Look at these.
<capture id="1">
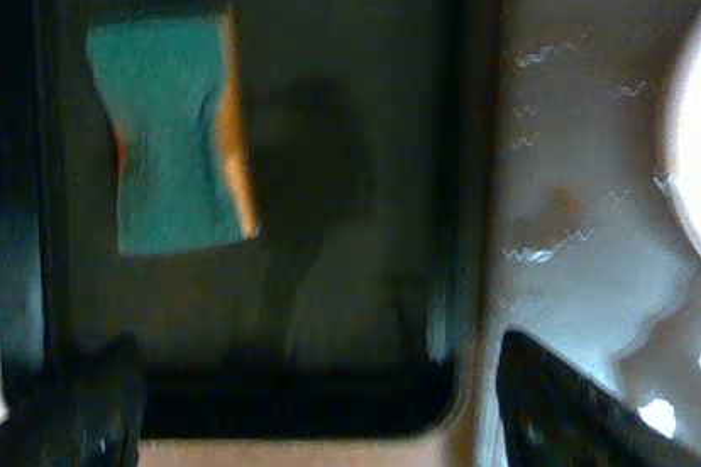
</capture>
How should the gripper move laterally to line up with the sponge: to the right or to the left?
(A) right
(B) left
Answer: (B) left
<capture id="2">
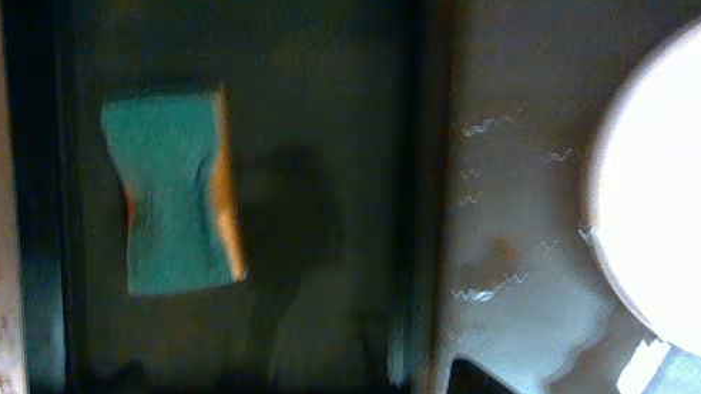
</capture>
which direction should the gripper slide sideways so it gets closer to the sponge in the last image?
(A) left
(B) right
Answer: (A) left
